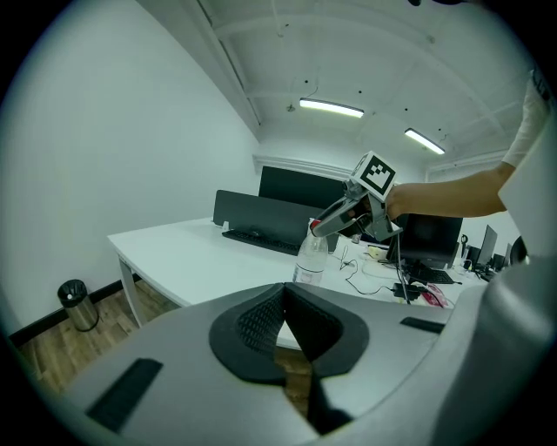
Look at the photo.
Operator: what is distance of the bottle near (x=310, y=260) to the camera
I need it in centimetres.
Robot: The camera is 26.7 cm from the bottle near (x=310, y=260).
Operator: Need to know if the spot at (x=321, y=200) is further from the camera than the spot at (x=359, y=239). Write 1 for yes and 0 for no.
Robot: 0
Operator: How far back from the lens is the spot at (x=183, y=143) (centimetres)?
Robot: 116.6 cm, roughly.
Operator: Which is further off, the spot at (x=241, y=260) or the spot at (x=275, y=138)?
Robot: My answer is the spot at (x=275, y=138).
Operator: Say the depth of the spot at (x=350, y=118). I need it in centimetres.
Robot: It's roughly 255.2 cm from the lens.
